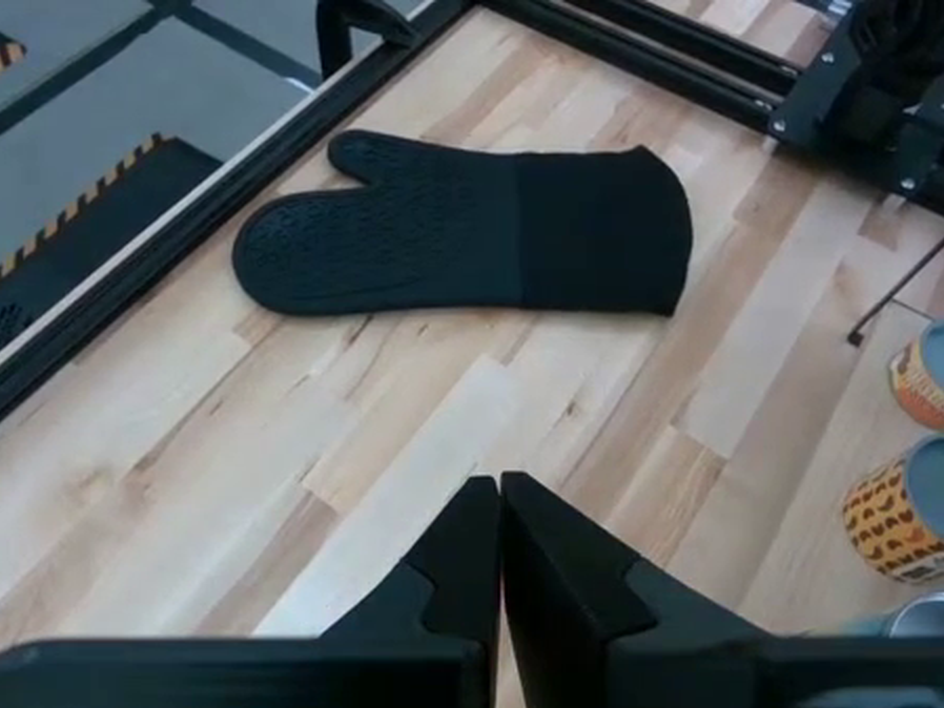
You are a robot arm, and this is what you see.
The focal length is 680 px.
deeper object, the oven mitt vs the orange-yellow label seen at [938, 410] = the oven mitt
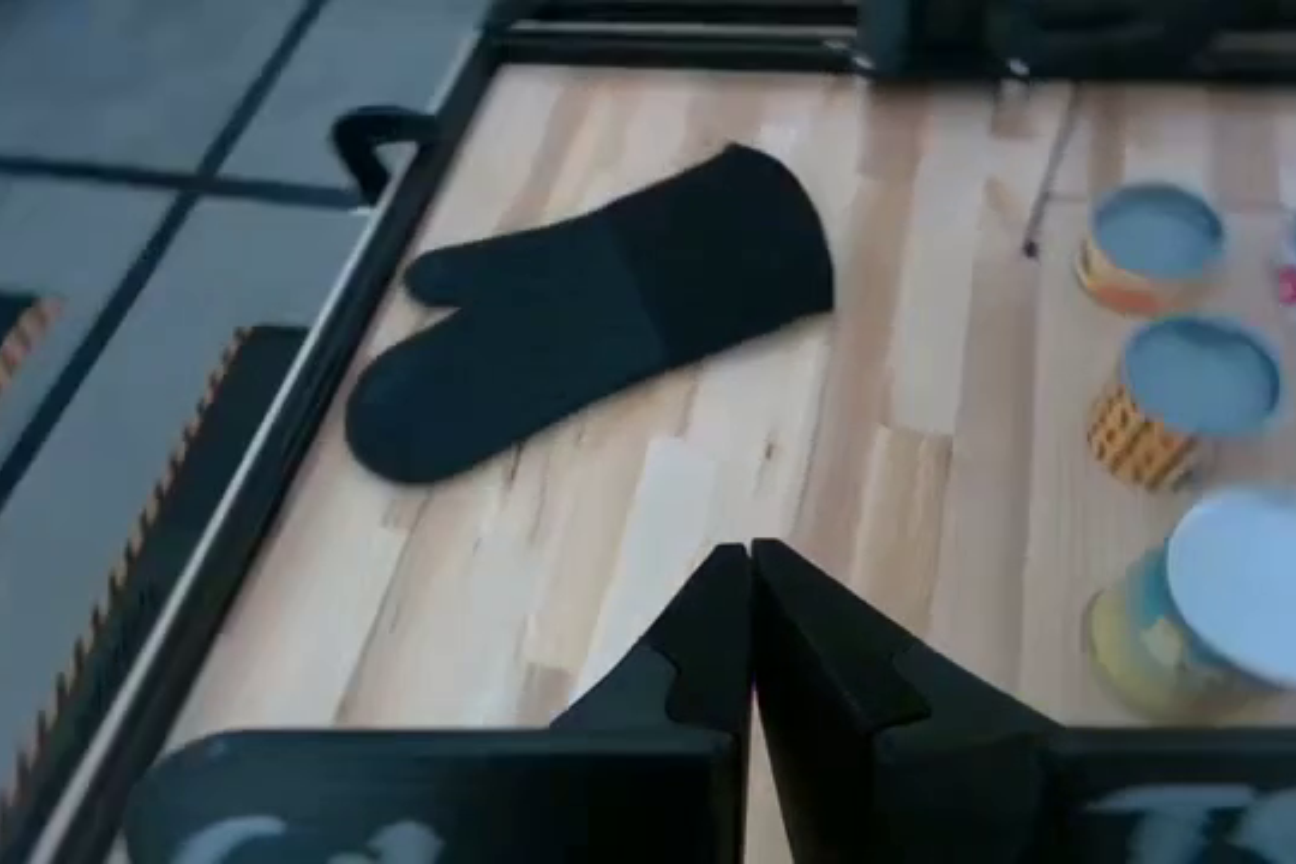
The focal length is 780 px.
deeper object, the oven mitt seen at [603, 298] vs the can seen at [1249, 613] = the oven mitt
